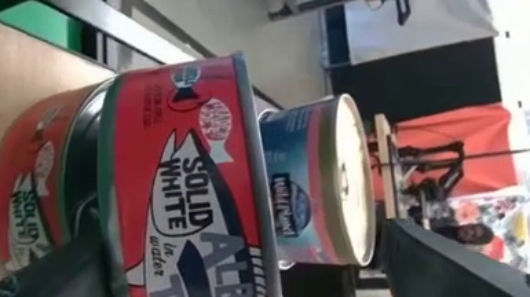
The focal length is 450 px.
Q1. Would lining up on the red tuna can @ column 183, row 219 mean heading right?
A1. No.

Q2. Seen from my wrist camera, is the red tuna can @ column 183, row 219 above or below my line, and how far in inches?
A2. 0.5 up

Q3. Range to the red tuna can @ column 183, row 219 in inches? Digits only.
A3. 3.6

